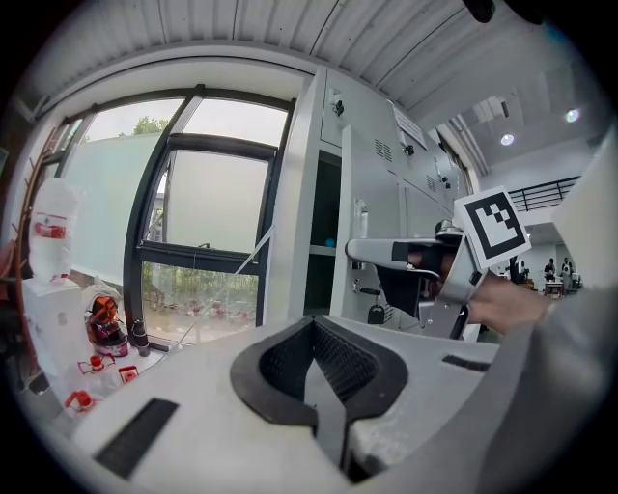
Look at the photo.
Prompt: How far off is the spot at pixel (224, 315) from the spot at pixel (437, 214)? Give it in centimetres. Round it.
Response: 151 centimetres.

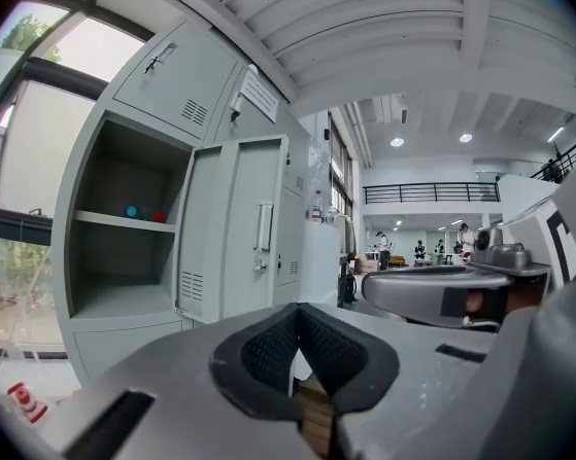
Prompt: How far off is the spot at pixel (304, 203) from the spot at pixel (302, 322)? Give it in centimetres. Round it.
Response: 79 centimetres.

